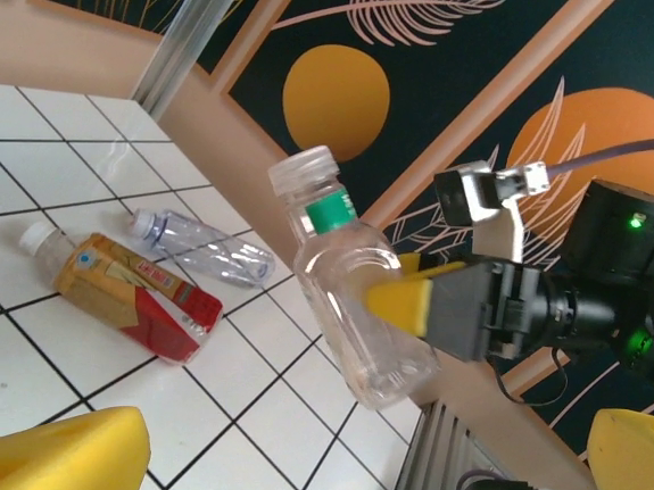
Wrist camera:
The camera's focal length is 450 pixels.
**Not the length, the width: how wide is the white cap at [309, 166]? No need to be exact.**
2 cm

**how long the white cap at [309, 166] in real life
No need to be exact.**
4 cm

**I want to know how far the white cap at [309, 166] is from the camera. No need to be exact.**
27 cm

